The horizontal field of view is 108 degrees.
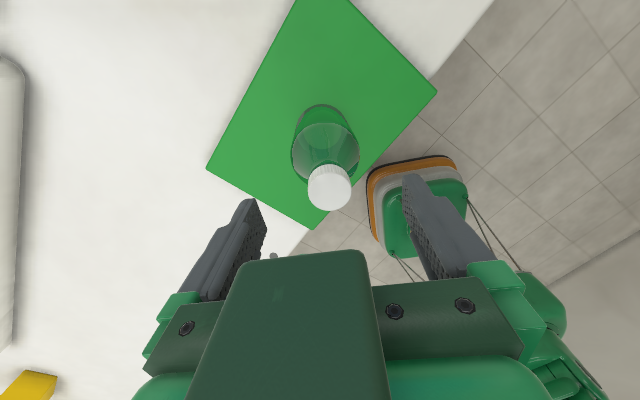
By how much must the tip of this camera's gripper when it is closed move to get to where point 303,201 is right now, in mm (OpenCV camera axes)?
(-33, -1, 223)

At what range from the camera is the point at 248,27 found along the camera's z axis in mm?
276

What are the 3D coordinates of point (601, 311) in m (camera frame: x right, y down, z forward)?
(1.826, 0.723, 1.525)

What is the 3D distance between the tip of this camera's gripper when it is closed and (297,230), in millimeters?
279

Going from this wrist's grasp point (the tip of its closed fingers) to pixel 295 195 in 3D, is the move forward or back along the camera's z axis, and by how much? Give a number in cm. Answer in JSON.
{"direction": "forward", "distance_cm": 21.7}

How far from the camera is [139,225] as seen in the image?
1.359 feet

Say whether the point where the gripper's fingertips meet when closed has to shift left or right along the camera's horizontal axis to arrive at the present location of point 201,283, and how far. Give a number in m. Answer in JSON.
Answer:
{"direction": "left", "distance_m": 0.056}

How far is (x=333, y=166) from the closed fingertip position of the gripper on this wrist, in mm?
30

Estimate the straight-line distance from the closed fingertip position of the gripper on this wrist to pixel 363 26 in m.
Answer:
0.231

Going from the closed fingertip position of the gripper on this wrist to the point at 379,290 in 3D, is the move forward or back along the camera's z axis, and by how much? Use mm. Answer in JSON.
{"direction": "back", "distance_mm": 89}

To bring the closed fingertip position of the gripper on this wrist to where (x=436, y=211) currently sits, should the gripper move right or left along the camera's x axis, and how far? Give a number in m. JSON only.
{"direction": "right", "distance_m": 0.047}

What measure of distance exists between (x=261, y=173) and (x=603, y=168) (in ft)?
6.380

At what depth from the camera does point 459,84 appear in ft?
3.566

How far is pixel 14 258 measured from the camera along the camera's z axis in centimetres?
43.8

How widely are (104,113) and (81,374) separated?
2.637 feet

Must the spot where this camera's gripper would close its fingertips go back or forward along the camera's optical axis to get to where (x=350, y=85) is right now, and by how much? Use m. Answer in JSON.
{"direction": "forward", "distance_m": 0.139}

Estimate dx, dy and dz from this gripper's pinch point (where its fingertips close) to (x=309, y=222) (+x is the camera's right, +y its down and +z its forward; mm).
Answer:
(-24, 36, 244)

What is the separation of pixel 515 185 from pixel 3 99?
1861 millimetres

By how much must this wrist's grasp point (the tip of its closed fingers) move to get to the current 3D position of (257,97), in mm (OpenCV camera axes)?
(-86, -134, 143)

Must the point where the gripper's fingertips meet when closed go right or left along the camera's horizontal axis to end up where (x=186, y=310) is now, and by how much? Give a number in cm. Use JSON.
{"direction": "left", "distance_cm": 4.9}
